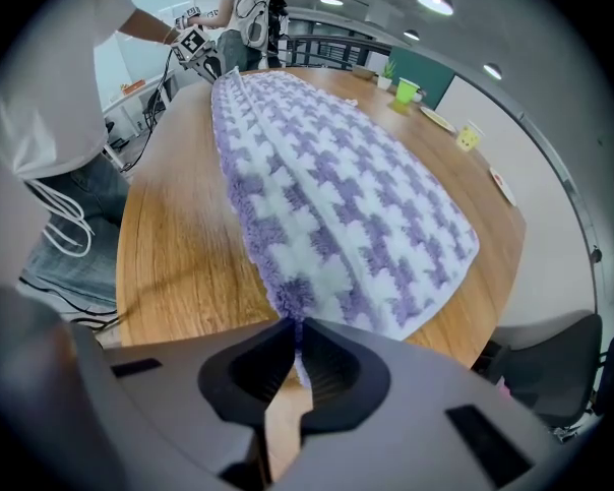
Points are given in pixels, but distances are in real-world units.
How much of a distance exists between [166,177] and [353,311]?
0.283 metres

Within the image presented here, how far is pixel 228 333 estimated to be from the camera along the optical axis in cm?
7.3

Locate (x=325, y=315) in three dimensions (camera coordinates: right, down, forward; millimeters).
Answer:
(15, 57, 118)

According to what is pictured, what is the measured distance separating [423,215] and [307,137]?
18.0 centimetres

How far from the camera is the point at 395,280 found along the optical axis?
13.3 cm

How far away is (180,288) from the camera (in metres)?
0.112

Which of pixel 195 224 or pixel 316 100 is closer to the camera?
pixel 195 224

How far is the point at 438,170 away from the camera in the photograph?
0.216m

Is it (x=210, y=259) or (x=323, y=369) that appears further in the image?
(x=210, y=259)

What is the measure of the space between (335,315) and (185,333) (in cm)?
13.0

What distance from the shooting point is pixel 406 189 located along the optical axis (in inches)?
6.66

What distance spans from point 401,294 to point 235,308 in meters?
0.148

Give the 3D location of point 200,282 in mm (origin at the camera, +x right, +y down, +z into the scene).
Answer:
(-93, 33, 117)

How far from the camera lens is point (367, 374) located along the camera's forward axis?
0.047 metres

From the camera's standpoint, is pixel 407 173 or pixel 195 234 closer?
pixel 195 234

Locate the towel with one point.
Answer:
(335,190)

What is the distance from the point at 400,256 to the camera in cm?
13.9

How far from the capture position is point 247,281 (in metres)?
0.121
